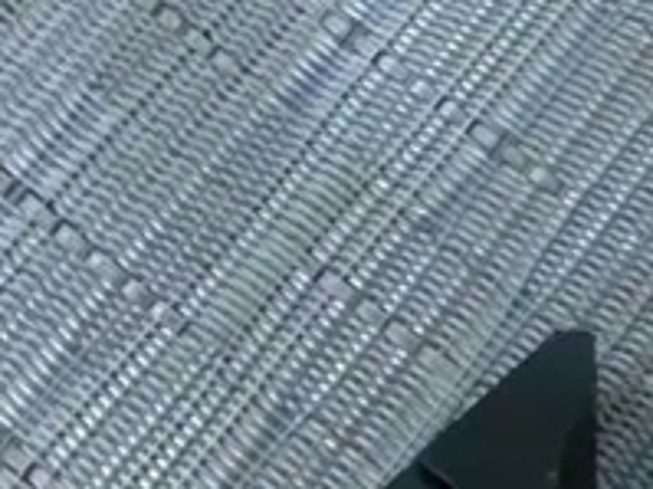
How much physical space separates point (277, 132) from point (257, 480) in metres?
0.037

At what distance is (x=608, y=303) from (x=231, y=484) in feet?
0.142

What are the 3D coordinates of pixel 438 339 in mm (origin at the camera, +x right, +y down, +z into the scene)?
(12, 10, 114)

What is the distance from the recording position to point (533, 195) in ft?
0.376

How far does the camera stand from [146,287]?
4.75 inches

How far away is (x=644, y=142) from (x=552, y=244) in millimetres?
15

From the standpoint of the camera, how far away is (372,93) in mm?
120

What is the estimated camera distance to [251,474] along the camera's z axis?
0.378 ft

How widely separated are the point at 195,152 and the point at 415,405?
0.120 feet

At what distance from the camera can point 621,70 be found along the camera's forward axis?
11.5 cm

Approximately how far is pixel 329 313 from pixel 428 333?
0.42 inches

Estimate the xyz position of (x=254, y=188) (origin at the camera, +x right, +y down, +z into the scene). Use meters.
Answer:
(-0.007, -0.006, 0.120)

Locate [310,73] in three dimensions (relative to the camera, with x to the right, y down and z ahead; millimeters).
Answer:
(-1, -19, 121)

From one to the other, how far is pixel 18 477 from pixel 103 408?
11 millimetres

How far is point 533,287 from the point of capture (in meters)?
0.113

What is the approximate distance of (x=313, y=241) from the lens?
11.8 cm

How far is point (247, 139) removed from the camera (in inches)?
4.78

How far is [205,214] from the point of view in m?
0.121
